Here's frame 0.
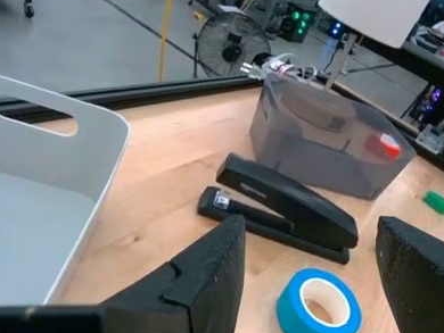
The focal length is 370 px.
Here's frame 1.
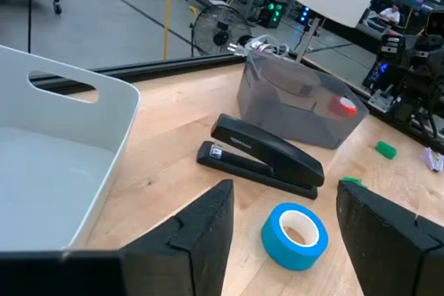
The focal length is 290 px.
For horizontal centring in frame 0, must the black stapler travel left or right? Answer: Left
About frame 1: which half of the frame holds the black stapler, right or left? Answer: Right
